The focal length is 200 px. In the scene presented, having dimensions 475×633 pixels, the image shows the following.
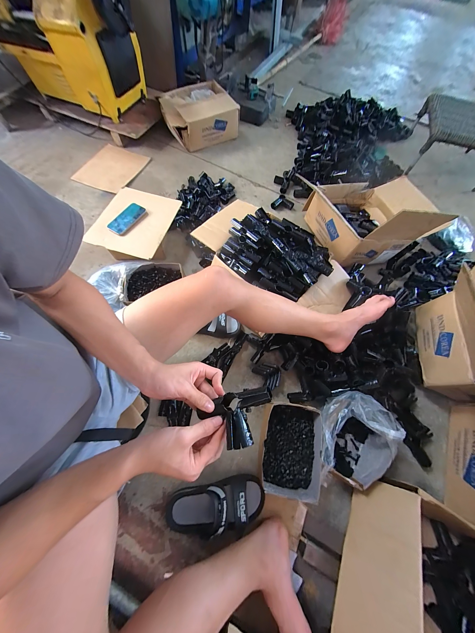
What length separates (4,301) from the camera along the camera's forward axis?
222mm

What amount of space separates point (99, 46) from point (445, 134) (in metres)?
1.63

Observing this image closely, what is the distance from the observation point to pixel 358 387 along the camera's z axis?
59.2 cm

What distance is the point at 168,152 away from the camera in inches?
42.77

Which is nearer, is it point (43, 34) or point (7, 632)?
point (7, 632)

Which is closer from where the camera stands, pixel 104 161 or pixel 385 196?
pixel 385 196

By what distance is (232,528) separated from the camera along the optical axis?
50.7cm

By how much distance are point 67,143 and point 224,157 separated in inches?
34.98

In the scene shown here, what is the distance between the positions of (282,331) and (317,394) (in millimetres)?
250

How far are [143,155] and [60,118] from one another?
585 millimetres

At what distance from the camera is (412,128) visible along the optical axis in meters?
1.23

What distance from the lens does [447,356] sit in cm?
62.6

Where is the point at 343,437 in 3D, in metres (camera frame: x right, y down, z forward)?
(0.333, 0.379, 0.627)

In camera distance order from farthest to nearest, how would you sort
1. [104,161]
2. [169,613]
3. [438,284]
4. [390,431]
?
[104,161]
[438,284]
[390,431]
[169,613]

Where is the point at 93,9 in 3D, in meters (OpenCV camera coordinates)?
(-0.565, -1.207, 0.786)

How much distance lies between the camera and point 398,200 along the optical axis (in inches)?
34.68

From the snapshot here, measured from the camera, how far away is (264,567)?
0.44 m

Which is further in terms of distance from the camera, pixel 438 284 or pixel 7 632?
pixel 438 284

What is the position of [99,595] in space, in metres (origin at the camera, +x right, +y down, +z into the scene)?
(-0.207, 0.417, 0.299)

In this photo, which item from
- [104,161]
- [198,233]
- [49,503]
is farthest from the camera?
[104,161]

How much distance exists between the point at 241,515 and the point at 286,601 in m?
0.16

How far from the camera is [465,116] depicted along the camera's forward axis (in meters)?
1.00

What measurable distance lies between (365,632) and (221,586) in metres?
0.30
